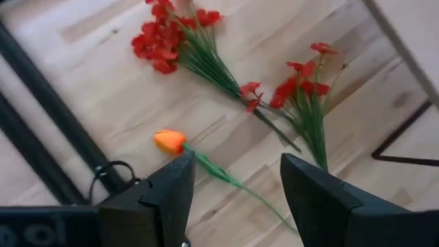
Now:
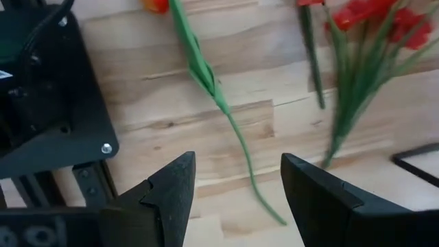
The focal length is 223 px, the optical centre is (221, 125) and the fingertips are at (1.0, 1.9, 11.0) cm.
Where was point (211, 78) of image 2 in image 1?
[223, 172]
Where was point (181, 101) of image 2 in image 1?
[213, 193]
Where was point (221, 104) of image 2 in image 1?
[236, 184]
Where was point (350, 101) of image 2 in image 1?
[314, 138]
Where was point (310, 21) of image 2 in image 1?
[260, 113]
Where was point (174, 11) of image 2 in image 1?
[188, 149]
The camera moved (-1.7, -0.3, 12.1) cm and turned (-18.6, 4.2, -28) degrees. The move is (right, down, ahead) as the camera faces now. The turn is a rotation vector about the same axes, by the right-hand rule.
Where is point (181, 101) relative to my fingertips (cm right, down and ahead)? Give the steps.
In image 1: (213, 193)
Lens distortion: small
Without the rotation = (213, 193) rotated by (18.6, -4.2, 28) degrees = (185, 106)
Disparity in y = 106 - 101 = 5 px, too small to triangulate
Depth by eye ~ 21.5 cm
Right of the camera = (x - centre x) * depth / focal length = (181 - 221) * 21.5 / 223 = -3.9 cm
Down from the camera = (y - centre y) * depth / focal length = (101 - 125) * 21.5 / 223 = -2.3 cm
From the fingertips = (right, down, depth) - fingertips = (-3.9, -2.3, 21.5) - (1.0, 1.9, 11.0) = (-4.9, -4.2, 10.5) cm
Would closing now pinch that exact spot? no
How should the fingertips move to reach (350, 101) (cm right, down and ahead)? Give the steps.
In image 1: (314, 138)
Lens distortion: small
Without the rotation = (314, 138) rotated by (18.6, -4.2, 28) degrees = (297, 106)
Disparity in x = 297 - 350 = -53 px
Pixels from centre = 297 - 221 = 76 px
Depth = (focal length * move right - pixels from centre * move ahead) / disparity = (223 * (-1.7) - 76 * 12.1) / (-53) = (-379.1 - 919.6) / (-53) = -1298.7 / (-53) = 24.5 cm
Right of the camera ~ 14.4 cm
Down from the camera ~ -2.6 cm
From the fingertips = (right, down, depth) - fingertips = (14.4, -2.6, 24.5) - (1.0, 1.9, 11.0) = (13.4, -4.5, 13.5) cm
Would closing now pinch that exact spot? no
